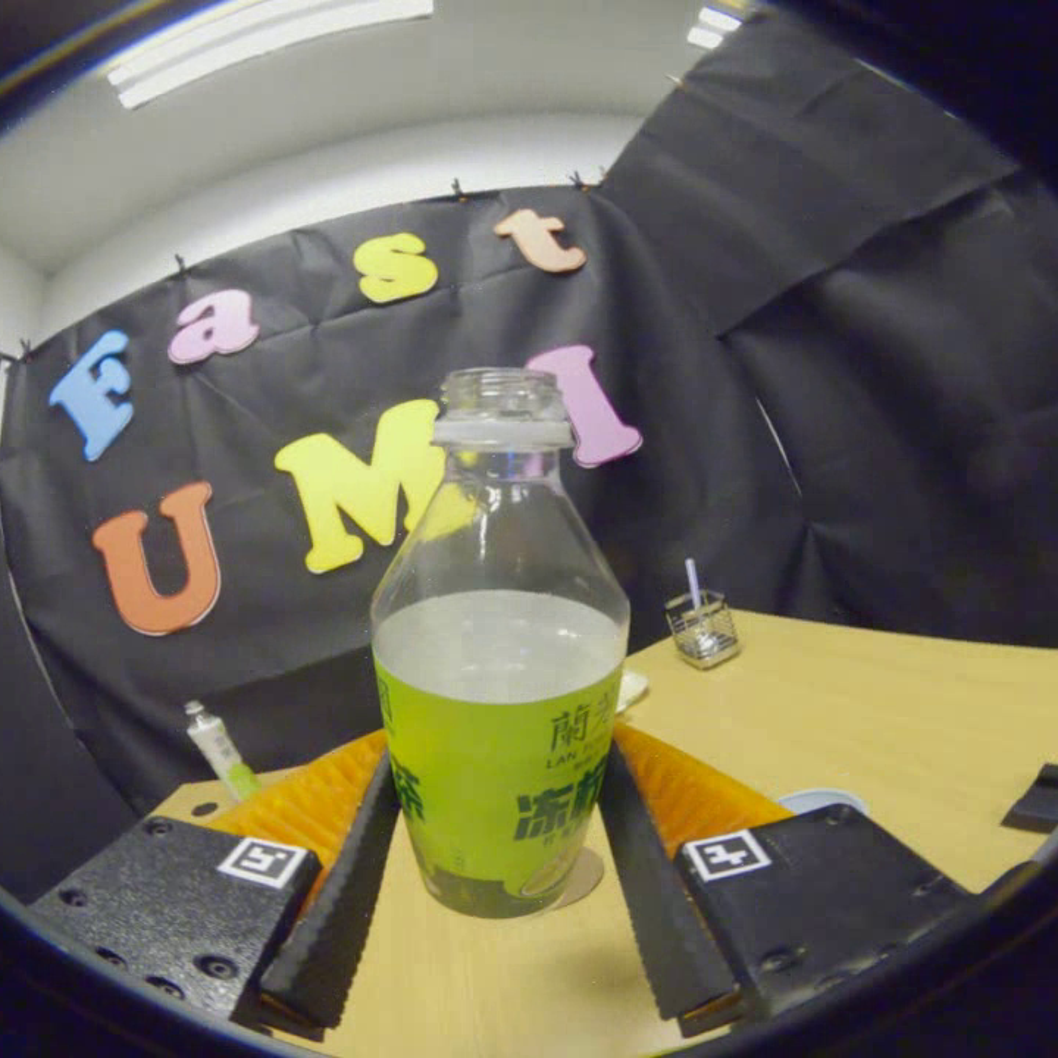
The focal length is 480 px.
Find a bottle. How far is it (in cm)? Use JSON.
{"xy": [503, 607], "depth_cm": 9.6}
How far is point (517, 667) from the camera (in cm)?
9.2
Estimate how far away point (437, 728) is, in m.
0.09
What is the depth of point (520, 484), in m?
0.10
